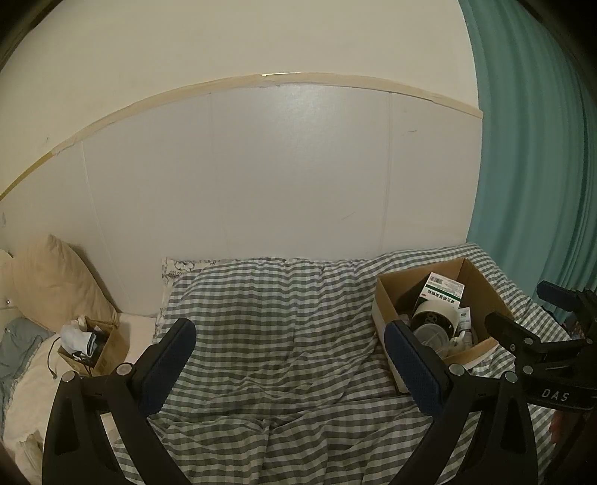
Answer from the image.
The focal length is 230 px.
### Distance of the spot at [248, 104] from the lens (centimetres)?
Approximately 39.0 cm.

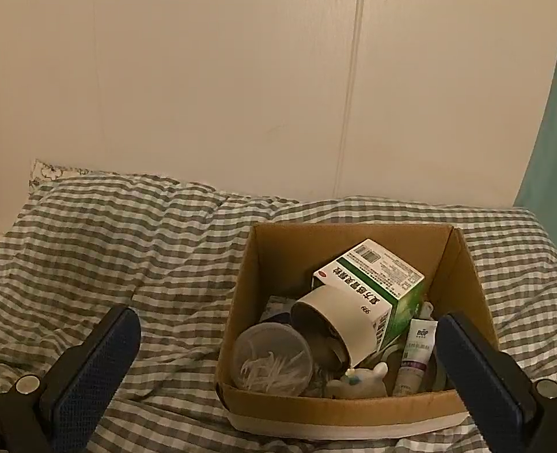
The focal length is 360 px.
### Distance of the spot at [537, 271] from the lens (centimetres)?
Approximately 38.9 cm.

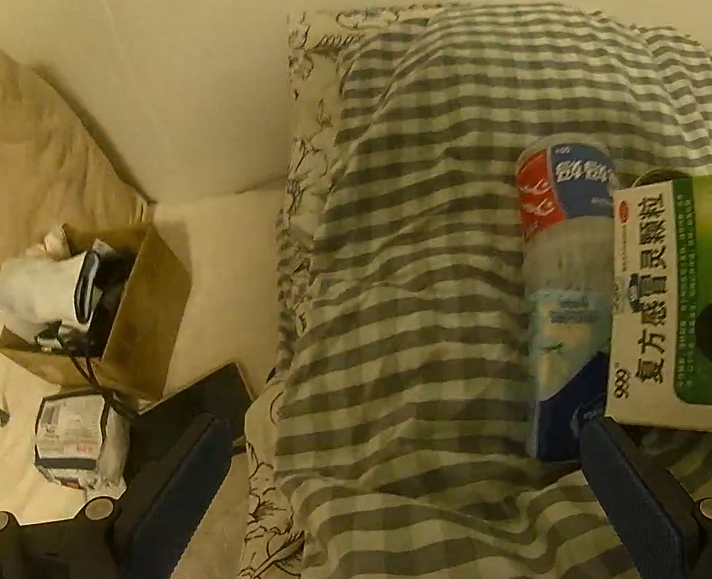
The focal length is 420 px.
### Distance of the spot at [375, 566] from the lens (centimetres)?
Approximately 10.9 cm.

